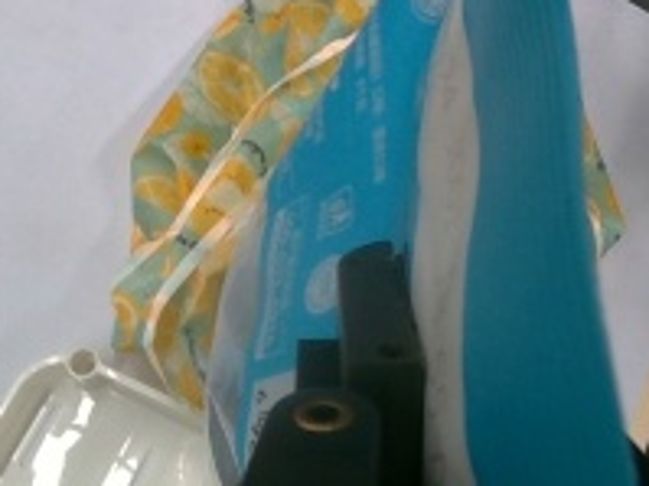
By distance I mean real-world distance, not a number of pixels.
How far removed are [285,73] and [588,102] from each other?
0.752 ft

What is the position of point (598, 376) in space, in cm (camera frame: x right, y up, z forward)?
(2.4, -1.1, 6.0)

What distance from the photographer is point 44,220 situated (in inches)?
15.98

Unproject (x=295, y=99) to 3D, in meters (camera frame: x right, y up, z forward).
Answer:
(-0.017, 0.082, 0.406)

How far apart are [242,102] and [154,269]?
0.395 feet

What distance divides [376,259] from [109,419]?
300 millimetres

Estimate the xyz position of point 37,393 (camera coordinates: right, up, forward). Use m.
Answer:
(-0.146, -0.076, 0.358)

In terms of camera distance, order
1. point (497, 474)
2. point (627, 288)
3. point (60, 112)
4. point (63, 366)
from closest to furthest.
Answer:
point (497, 474), point (63, 366), point (60, 112), point (627, 288)

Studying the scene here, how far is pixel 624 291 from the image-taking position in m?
0.470

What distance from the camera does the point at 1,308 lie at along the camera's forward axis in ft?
1.268

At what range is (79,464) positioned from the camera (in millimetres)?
366

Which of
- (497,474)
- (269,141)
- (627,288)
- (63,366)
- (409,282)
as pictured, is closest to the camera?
(497,474)

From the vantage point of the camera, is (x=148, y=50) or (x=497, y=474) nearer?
(x=497, y=474)

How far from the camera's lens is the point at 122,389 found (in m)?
0.367

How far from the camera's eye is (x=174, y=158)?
383 mm

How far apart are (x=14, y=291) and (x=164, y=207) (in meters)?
0.095

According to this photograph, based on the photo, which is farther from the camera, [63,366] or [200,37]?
[200,37]

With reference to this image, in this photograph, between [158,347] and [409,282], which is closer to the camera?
[409,282]

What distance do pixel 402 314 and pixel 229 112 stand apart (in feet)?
1.151

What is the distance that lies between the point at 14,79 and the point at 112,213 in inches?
4.08

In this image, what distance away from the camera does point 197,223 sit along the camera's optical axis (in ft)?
1.221

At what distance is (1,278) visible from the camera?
39.1 centimetres

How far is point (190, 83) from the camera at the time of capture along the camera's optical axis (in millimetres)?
420
